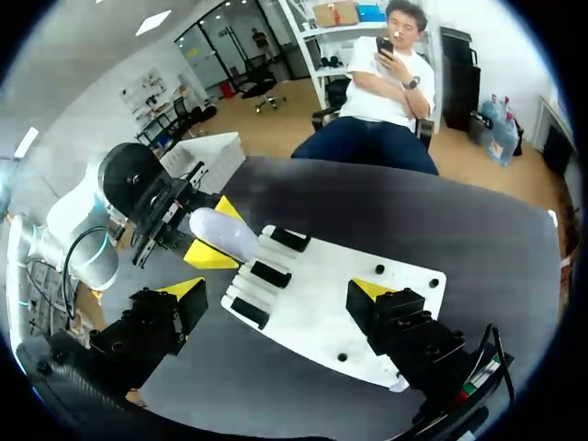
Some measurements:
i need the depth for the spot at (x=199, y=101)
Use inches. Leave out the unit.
156.4
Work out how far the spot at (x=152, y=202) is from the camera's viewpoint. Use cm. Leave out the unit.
17.5
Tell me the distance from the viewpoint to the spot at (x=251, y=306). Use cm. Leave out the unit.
23.9
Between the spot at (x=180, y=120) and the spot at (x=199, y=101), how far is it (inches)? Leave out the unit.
74.4
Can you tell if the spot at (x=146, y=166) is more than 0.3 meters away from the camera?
no
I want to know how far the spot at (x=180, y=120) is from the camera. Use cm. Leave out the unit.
263.7
